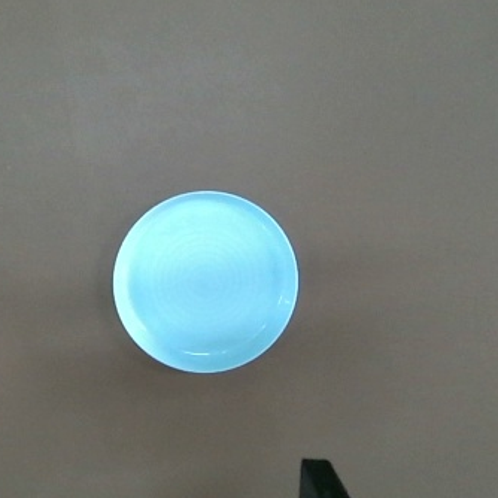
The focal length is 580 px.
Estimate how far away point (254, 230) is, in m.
0.58
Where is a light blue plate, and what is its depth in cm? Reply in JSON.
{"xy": [205, 270], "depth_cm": 58.7}
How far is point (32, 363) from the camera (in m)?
0.60
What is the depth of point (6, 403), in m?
0.61
